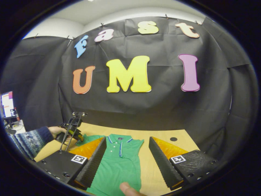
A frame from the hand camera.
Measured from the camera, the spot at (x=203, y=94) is 49 centimetres away.
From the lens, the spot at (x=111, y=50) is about 65 centimetres away.
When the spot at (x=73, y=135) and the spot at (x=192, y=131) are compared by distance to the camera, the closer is the spot at (x=73, y=135).
